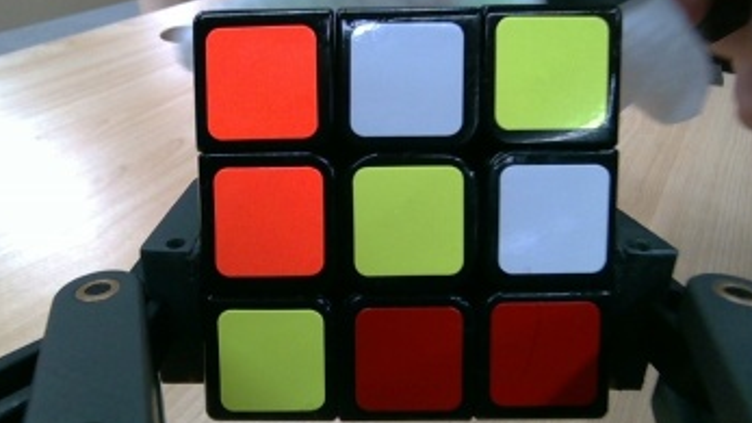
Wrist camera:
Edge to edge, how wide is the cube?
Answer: ~0.6 inches
